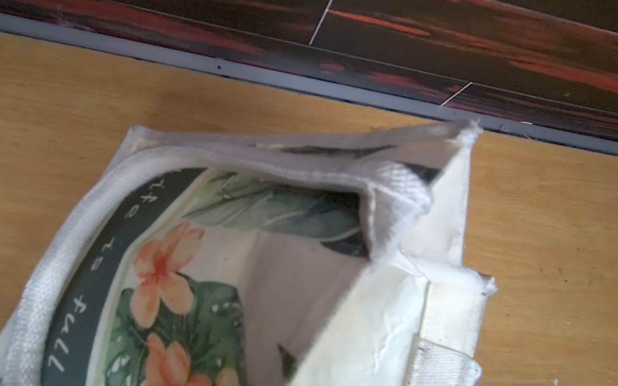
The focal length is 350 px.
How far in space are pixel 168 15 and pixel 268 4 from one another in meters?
0.115

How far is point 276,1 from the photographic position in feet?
1.223

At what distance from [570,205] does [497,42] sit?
0.919ft

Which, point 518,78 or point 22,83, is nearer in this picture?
point 22,83

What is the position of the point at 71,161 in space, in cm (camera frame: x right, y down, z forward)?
(-25.4, -3.3, 33.7)

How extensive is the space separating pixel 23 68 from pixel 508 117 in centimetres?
66.4

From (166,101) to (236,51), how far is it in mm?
108

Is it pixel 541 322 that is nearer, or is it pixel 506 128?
pixel 541 322

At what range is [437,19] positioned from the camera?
1.346ft

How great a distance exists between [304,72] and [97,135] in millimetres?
272

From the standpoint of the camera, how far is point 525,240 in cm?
53.4

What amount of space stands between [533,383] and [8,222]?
618 millimetres

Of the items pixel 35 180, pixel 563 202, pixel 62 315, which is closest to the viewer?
pixel 62 315

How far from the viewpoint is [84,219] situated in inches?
5.95

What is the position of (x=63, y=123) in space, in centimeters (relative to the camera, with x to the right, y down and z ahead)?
(-26.8, -7.2, 34.5)

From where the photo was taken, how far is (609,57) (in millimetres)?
482

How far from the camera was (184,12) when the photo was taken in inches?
14.94

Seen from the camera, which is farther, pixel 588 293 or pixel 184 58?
pixel 588 293

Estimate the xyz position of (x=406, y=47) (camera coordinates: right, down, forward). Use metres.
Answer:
(0.108, -0.158, 0.446)

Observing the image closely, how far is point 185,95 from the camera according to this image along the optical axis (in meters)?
0.407

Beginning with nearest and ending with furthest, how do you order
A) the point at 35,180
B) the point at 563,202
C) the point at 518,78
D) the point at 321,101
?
the point at 35,180 → the point at 321,101 → the point at 518,78 → the point at 563,202

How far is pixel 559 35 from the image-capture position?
442 mm

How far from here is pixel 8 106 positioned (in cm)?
32.9
